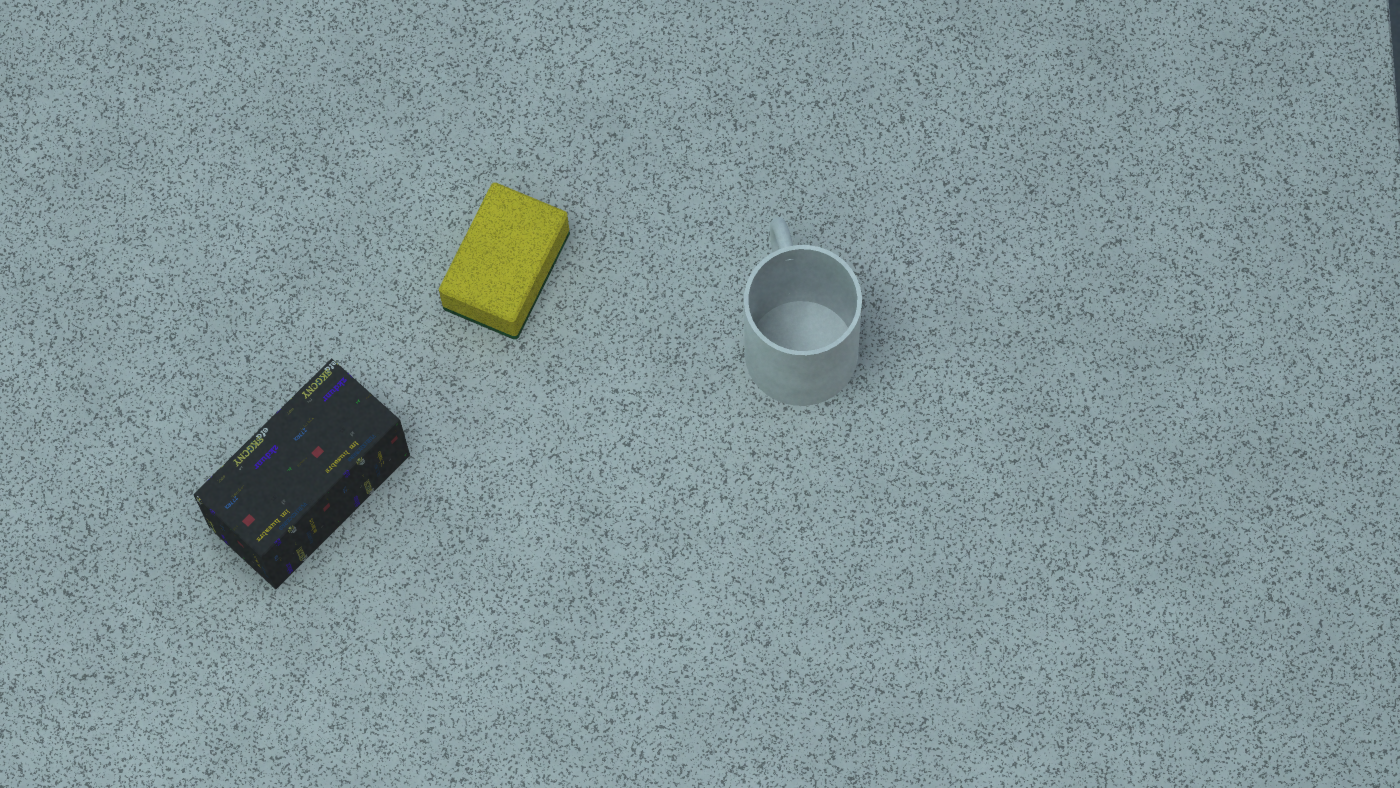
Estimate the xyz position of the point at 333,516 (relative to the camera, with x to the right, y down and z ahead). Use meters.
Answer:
(-0.244, 0.082, 2.459)

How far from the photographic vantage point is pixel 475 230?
2.513 m

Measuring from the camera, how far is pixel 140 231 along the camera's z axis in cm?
255.8

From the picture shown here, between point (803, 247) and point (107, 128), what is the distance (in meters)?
0.513

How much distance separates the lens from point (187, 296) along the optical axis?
8.337ft

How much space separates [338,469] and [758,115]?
404 millimetres

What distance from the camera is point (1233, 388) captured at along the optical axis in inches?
98.70

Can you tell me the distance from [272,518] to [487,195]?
28.0cm

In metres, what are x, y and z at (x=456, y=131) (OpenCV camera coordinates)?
(-0.170, -0.183, 2.579)

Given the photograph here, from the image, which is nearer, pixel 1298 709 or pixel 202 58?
pixel 1298 709

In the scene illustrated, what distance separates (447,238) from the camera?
2.552 m

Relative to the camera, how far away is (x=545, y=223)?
2514mm

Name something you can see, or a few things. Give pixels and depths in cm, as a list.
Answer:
- sponge [504,261]: 250.6 cm
- mug [801,321]: 252.4 cm

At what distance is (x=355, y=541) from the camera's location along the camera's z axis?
2.481 m

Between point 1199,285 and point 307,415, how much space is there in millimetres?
616

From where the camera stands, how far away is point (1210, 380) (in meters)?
2.509
